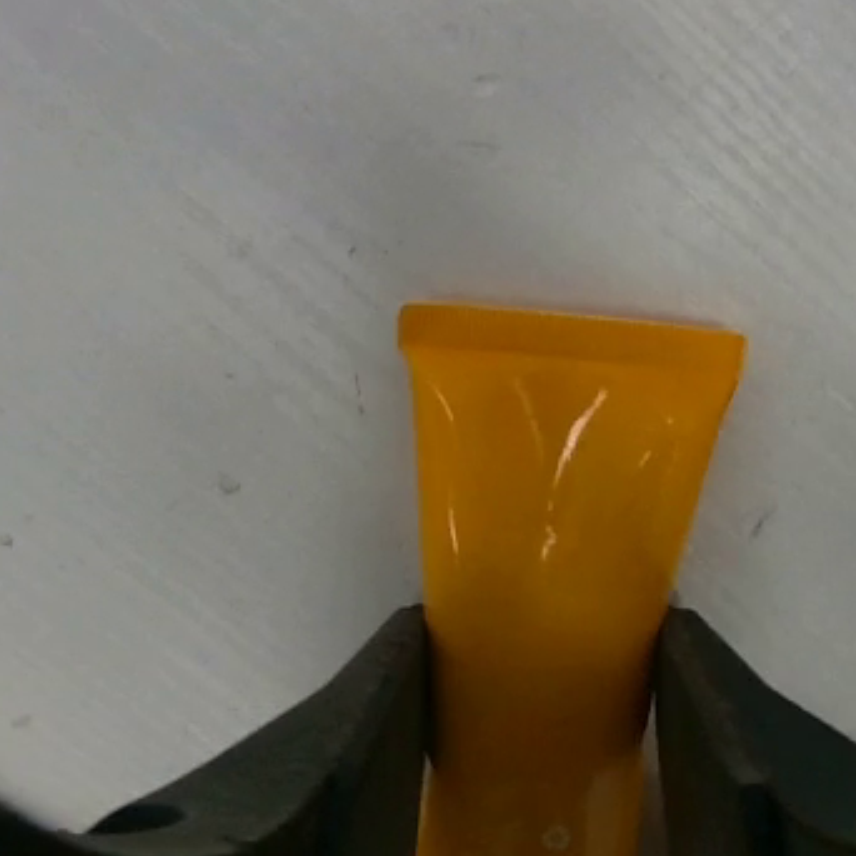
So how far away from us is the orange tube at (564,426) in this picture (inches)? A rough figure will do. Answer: approximately 5 inches
